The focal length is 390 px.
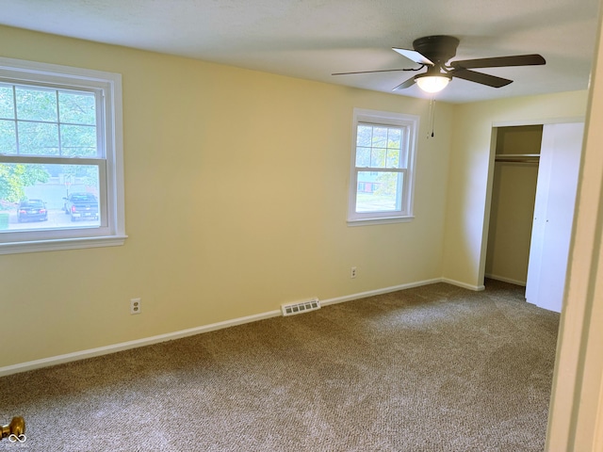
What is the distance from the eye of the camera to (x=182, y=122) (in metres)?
3.22

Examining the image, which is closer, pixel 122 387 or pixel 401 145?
pixel 122 387

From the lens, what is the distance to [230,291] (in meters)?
3.68

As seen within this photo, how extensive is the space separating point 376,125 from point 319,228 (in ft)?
4.53

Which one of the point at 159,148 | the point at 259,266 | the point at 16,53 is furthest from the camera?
the point at 259,266

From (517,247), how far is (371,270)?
219cm

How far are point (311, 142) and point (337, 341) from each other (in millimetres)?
1928

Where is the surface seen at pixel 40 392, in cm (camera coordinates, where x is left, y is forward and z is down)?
(170, 256, 108)

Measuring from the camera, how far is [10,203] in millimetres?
2717

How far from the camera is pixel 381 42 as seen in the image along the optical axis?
2635mm

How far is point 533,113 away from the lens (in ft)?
14.2

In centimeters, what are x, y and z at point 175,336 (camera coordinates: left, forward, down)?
(109, 341, 96)

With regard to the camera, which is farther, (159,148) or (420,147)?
(420,147)

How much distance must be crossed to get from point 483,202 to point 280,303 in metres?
2.82

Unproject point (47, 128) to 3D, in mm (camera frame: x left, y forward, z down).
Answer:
(1786, 2773, -686)

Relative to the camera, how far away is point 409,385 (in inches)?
109

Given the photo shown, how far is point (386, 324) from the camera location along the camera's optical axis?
386 cm

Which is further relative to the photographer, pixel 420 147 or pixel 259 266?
pixel 420 147

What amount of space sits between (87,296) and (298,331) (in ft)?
5.81

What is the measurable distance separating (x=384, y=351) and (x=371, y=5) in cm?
254

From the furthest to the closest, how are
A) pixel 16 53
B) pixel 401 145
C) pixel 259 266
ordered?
pixel 401 145
pixel 259 266
pixel 16 53

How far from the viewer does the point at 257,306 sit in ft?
12.7

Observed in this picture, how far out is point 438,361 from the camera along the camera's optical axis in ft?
10.3
